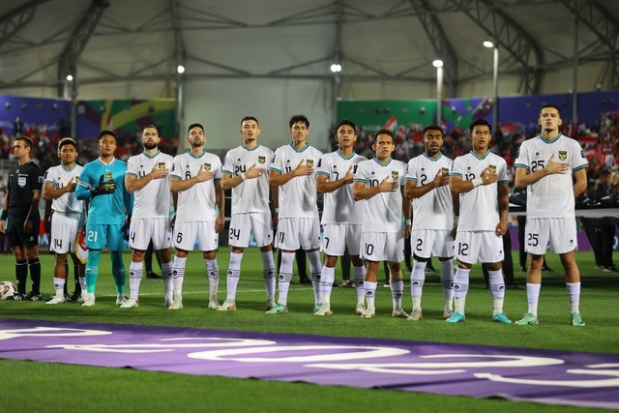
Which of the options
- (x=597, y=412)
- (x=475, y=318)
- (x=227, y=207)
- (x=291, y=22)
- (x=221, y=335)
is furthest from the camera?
(x=291, y=22)

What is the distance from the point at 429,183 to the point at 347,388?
207 inches

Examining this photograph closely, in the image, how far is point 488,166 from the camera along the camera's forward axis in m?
12.1

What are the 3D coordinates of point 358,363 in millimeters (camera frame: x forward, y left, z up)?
(8609, -387, -1240)

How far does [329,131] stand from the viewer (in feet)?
162

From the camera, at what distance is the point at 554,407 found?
6.79 metres

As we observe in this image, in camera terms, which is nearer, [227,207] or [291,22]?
[227,207]

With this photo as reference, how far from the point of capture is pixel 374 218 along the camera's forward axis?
1280cm

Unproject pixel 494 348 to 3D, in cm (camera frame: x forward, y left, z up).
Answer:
(945, -161, -123)

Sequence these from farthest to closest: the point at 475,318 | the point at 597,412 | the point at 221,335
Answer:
the point at 475,318 > the point at 221,335 > the point at 597,412

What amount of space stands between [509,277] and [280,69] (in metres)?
33.4

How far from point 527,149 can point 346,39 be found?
1511 inches

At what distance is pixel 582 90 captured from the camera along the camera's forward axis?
44.1 meters

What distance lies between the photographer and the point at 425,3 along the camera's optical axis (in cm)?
4650

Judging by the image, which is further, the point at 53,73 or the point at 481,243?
the point at 53,73

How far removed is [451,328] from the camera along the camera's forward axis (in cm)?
1141

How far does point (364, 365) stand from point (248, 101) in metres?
42.6

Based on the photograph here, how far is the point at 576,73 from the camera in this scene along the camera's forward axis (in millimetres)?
41875

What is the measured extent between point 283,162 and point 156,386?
236 inches

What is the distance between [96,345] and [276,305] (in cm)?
391

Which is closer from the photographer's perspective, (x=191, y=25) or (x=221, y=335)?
(x=221, y=335)

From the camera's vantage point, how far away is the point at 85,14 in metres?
46.7

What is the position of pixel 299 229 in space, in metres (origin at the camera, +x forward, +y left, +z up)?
(13.31, 0.12, -0.28)
